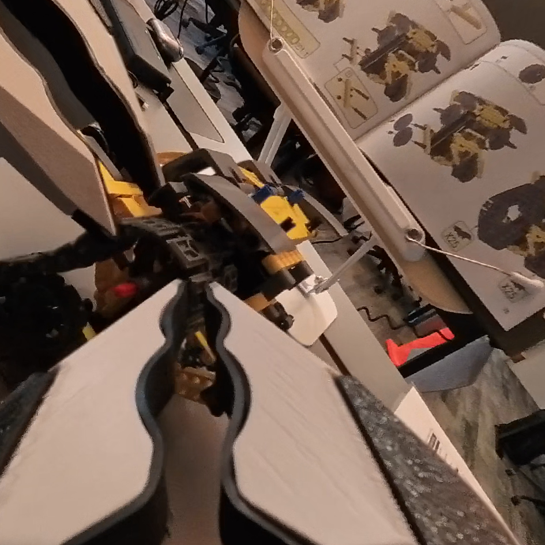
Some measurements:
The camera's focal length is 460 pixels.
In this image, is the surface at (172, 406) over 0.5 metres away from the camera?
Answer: no
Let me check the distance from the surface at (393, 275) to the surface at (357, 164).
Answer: 4.283 metres
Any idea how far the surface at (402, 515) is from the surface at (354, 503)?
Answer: 0.007 metres
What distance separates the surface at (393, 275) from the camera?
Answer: 4.542 metres
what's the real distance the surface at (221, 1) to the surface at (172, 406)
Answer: 1.990 metres
